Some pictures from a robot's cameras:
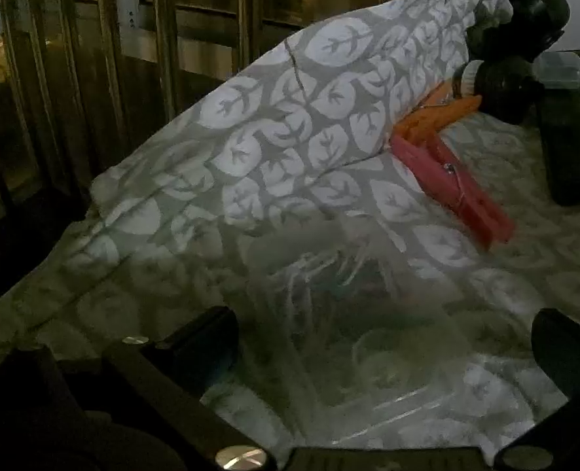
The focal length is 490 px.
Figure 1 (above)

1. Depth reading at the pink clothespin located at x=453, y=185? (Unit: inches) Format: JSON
{"result_in": 7.1}
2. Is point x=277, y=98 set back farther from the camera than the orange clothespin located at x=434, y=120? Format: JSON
{"result": false}
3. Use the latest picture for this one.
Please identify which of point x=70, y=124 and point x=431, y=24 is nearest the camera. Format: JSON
{"result": "point x=431, y=24"}
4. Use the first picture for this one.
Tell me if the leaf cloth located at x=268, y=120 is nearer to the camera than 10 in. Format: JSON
{"result": true}
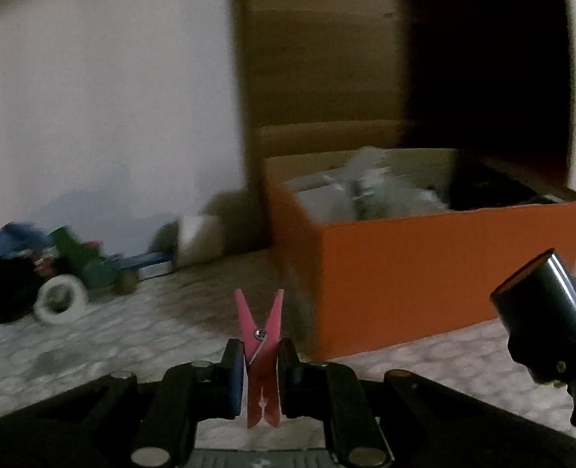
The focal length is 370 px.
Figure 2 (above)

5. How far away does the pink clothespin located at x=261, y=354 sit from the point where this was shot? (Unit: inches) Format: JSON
{"result_in": 5.0}
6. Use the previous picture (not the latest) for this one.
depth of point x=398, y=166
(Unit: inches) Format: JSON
{"result_in": 7.7}
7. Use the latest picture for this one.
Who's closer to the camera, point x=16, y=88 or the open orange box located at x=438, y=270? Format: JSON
{"result": "open orange box located at x=438, y=270"}
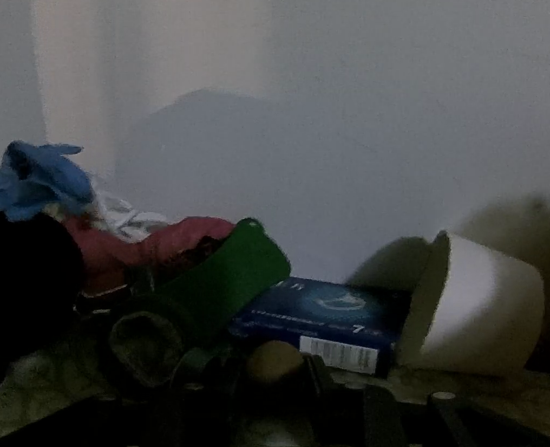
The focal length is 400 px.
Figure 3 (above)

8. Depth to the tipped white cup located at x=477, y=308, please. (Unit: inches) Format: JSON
{"result_in": 5.6}
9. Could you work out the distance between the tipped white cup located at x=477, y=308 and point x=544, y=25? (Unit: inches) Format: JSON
{"result_in": 5.6}
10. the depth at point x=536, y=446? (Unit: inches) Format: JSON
{"result_in": 2.2}
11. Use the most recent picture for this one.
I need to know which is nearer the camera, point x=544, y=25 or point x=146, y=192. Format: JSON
{"result": "point x=544, y=25"}
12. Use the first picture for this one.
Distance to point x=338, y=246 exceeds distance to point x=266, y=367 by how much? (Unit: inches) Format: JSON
{"result_in": 1.4}
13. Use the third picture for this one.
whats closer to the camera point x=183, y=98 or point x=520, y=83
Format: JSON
{"result": "point x=520, y=83"}
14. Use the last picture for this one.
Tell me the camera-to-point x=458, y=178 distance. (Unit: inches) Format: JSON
{"result_in": 7.8}
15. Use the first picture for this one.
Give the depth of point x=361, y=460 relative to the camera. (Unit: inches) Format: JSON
{"result_in": 2.4}
